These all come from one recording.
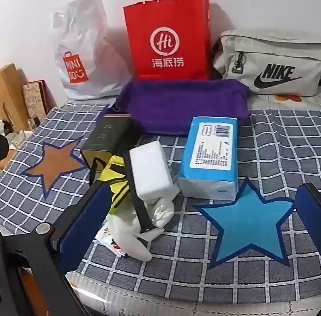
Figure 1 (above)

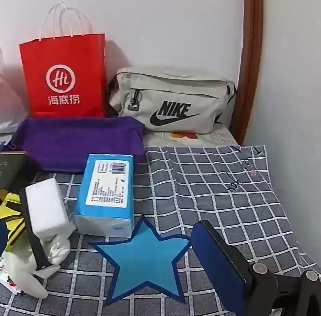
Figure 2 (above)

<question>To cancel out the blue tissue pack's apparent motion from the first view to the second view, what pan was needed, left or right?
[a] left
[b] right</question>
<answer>[a]</answer>
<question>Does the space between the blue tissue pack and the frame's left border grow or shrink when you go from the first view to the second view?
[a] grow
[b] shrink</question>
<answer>[b]</answer>
